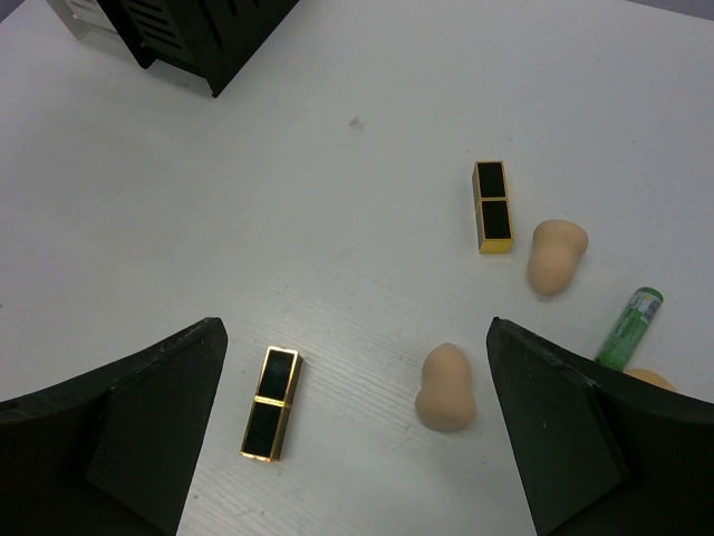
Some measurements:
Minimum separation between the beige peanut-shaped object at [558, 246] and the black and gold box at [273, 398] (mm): 174
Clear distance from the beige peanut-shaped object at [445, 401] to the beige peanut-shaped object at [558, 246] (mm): 75
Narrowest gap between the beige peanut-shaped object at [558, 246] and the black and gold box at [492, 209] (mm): 14
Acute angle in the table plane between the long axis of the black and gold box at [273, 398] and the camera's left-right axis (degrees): 78
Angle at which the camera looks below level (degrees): 66
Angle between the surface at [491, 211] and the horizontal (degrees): 1
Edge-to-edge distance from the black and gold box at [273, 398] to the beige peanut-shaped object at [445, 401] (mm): 82
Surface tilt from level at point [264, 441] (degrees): 1
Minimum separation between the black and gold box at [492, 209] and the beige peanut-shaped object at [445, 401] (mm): 82
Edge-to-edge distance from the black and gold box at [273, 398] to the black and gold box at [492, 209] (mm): 157
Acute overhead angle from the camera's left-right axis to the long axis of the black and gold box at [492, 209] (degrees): 89
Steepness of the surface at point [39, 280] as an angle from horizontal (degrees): 0
